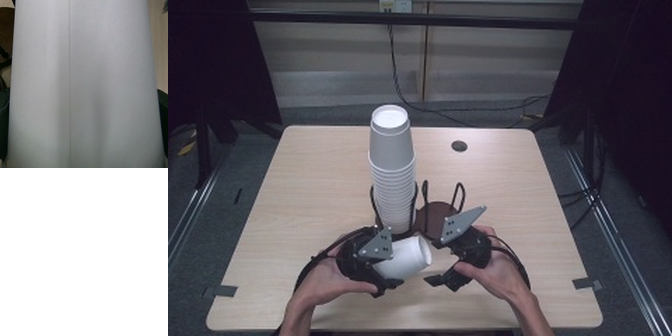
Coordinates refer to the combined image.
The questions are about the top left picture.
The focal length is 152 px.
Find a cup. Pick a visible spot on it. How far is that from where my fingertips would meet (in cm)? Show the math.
Where the fingertips would meet: pixel (78, 92), depth ~ 11.2 cm
Cup: pixel (84, 84), depth ~ 5.4 cm
Forward = object depth - fingertip depth = 5.4 - 11.2 = -5.8 cm
Right of the fingertips ~ -0.3 cm
Down from the fingertips ~ -0.6 cm
Distance = sqrt(forward**2 + right**2 + down**2) = sqrt((-5.8)**2 + (-0.3)**2 + (-0.6)**2) = 5.8 cm
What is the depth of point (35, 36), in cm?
6.1
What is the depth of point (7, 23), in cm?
21.9
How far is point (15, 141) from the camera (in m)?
0.061
